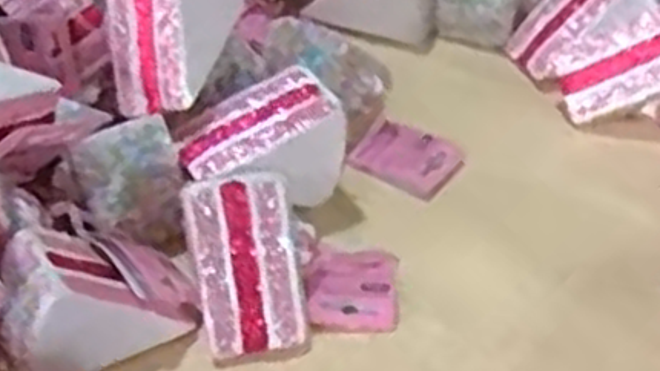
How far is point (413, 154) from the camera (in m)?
0.620
